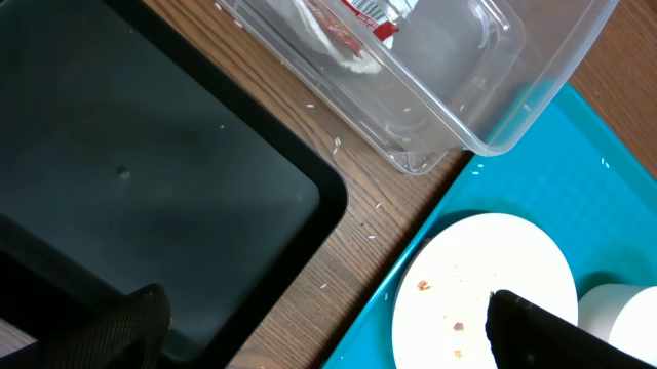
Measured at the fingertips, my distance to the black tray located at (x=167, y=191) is 19 centimetres.
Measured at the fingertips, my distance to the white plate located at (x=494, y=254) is 25 centimetres.
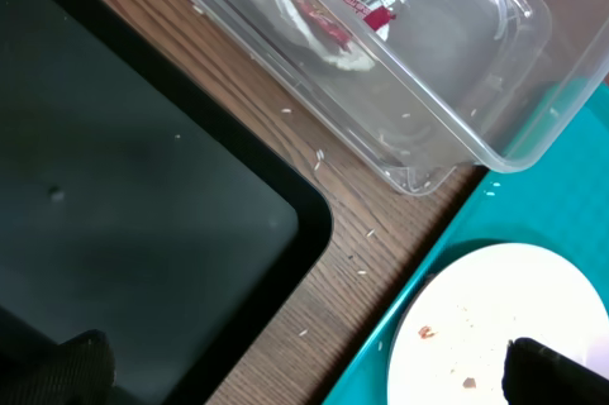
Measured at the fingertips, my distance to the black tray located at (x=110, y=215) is 19 centimetres.
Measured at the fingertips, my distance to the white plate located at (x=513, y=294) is 25 centimetres.
